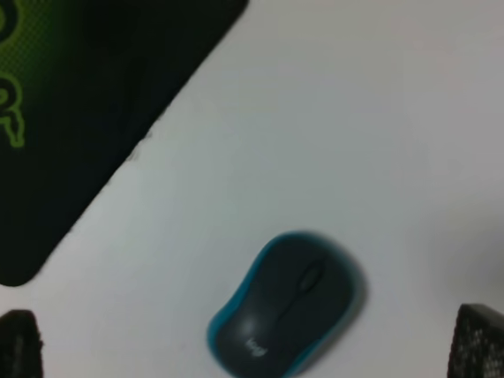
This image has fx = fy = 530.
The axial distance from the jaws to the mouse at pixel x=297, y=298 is 15 centimeters.
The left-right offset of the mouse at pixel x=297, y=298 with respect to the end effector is 4 centimeters to the right.
